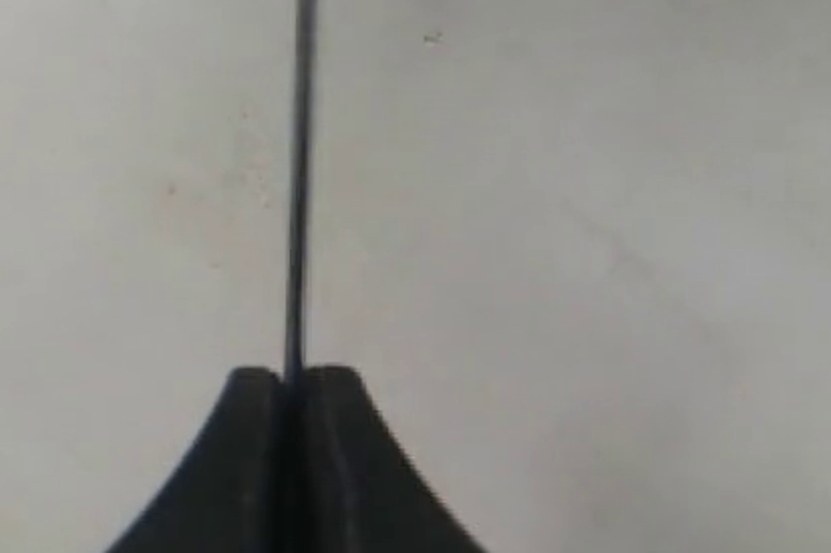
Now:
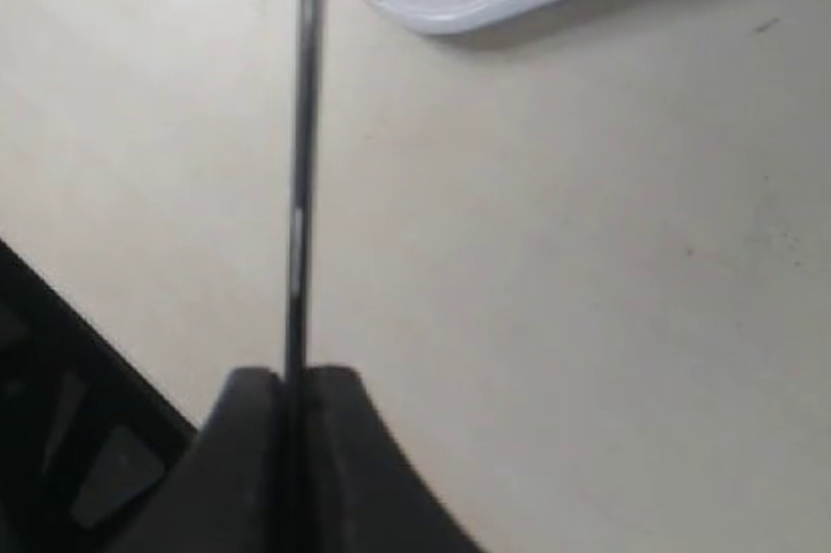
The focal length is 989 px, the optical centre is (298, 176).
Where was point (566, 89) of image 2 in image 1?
[50, 7]
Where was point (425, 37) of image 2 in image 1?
out of view
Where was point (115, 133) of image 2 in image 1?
out of view
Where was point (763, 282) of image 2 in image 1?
[239, 223]
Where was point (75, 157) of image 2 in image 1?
out of view
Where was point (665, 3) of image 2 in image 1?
out of view
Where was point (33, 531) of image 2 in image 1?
out of view
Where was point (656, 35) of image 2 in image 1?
out of view
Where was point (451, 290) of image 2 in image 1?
out of view
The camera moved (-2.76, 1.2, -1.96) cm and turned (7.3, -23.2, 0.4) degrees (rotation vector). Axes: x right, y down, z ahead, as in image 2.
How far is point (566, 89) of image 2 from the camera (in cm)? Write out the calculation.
Match in image 1: (50, 7)
Lens distortion: small
Corrected for the turn = (50, 7) rotated by (-7.3, 23.2, -0.4) degrees = (457, 138)
Disparity in x = 457 - 566 = -109 px
Pixels from centre = 457 - 298 = 159 px
Depth = (focal length · move right - pixels from centre · move ahead) / disparity = (989 · (-2.76) - 159 · (-1.96)) / (-109) = (-2729.64 - (-311.64)) / (-109) = -2418 / (-109) = 22.2 cm
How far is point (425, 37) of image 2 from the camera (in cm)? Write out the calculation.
Match in image 1: out of view, so can't triangulate
Depth ≈ 24.8 cm
